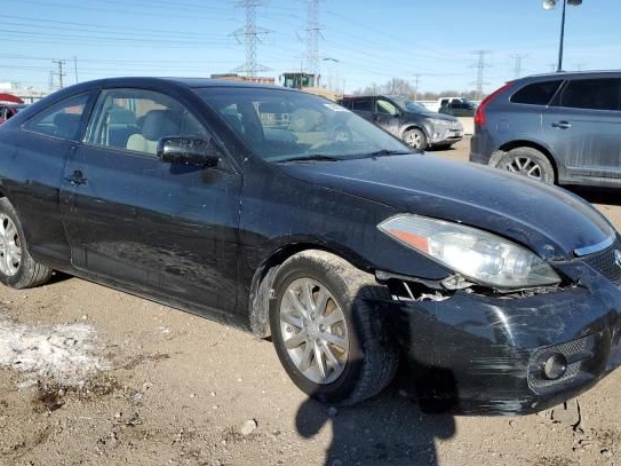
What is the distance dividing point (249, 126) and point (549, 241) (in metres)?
1.76

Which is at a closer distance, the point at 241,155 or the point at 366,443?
the point at 366,443

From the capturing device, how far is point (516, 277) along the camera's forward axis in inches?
99.5

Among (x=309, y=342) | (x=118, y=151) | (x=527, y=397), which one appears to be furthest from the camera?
(x=118, y=151)

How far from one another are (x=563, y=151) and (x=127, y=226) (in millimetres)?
5957

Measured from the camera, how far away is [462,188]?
3.06 m

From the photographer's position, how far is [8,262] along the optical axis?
4.68 meters

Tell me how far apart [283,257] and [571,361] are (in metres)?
1.40

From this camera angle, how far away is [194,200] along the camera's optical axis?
3.30 m

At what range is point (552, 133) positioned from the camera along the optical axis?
766 centimetres

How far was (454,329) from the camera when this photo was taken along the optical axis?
97.1 inches

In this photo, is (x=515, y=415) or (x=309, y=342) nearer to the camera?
(x=515, y=415)

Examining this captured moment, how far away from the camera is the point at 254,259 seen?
3075 millimetres

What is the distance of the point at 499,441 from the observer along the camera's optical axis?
271 cm

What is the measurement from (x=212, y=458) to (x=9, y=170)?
2.89 meters

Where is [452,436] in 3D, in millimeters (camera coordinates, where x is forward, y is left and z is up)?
(2745, -641, -919)

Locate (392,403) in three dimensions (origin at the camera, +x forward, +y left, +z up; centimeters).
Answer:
(302, -41, -85)

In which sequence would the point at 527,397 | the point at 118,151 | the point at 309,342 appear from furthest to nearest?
the point at 118,151, the point at 309,342, the point at 527,397

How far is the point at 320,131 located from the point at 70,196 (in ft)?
5.51

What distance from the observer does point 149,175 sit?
11.5 feet

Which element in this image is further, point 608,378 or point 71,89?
point 71,89

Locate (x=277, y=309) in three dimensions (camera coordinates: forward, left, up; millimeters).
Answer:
(3078, 169, -390)

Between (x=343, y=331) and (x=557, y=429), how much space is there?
3.53ft
